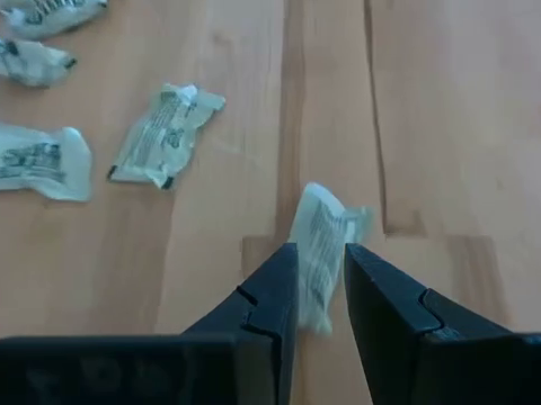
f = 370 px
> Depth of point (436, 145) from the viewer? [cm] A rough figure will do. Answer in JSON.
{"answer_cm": 16}
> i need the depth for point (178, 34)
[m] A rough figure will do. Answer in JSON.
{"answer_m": 0.20}
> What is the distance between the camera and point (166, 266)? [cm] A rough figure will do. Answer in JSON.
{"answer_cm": 15}
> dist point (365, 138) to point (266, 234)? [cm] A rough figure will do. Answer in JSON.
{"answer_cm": 6}
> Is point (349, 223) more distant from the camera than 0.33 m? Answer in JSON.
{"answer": false}
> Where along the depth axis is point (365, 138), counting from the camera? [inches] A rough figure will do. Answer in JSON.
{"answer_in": 6}
